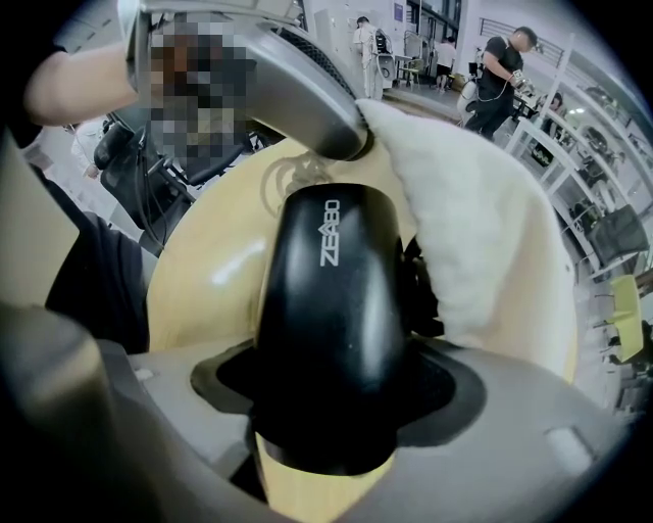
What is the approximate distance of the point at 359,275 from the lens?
0.318ft

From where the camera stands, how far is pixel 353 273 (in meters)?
0.097

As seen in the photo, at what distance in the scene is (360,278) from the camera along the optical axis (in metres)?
0.097

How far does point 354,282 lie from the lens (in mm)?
96

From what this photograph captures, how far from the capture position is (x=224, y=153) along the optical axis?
0.912 meters
